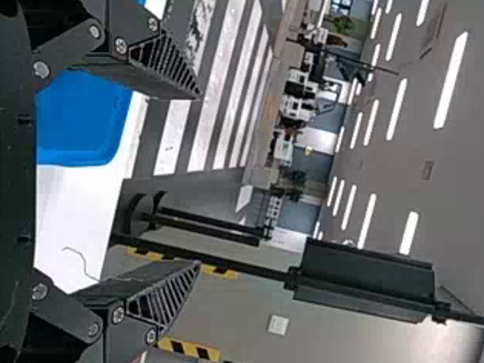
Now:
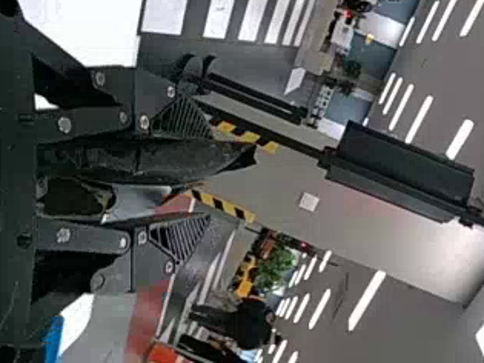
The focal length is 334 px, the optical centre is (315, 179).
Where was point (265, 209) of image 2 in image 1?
[230, 343]
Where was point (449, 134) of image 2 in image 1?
[399, 227]
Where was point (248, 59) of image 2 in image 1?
[197, 186]
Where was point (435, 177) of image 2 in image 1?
[399, 279]
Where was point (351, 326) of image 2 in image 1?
out of view
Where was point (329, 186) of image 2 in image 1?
[296, 305]
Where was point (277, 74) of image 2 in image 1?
[227, 194]
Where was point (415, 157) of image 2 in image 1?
[376, 263]
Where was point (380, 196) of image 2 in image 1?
[350, 308]
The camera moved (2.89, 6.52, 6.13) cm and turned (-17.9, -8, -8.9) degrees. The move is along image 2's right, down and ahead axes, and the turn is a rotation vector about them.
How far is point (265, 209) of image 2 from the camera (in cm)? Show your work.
In image 1: (230, 343)
Lens distortion: small
Corrected for the turn = (230, 343) rotated by (17.9, 8, 8.9) degrees = (270, 215)
Parallax in y = 215 − 209 = 6 px, too small to triangulate
Depth by eye ≈ 251.4 cm
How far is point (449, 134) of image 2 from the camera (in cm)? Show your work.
In image 1: (399, 227)
Lens distortion: small
Corrected for the turn = (399, 227) rotated by (17.9, 8, 8.9) degrees = (450, 139)
Parallax in y = 139 − 134 = 5 px, too small to triangulate
Depth by eye ≈ 448.5 cm
